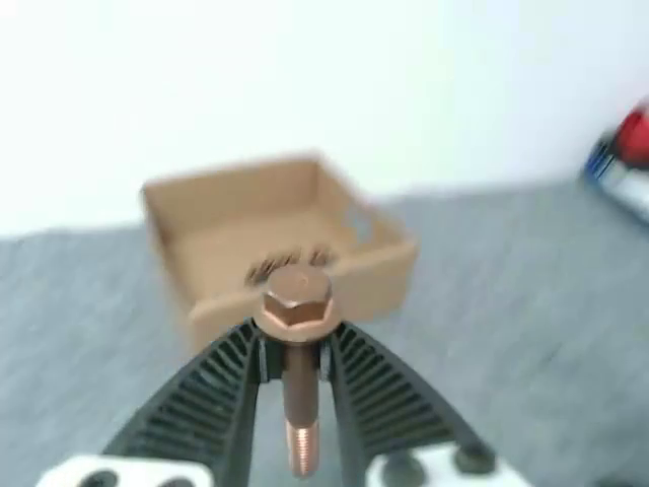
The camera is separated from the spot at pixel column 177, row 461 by 8 cm.
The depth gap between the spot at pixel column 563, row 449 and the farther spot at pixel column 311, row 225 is 20 cm.
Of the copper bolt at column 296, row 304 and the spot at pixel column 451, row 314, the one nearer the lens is the copper bolt at column 296, row 304.
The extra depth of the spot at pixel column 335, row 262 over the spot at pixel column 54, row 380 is 14 cm.
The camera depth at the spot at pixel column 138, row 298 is 41 cm.
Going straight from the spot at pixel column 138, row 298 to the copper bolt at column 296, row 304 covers 34 cm.
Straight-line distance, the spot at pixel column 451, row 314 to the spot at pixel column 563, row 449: 14 cm.
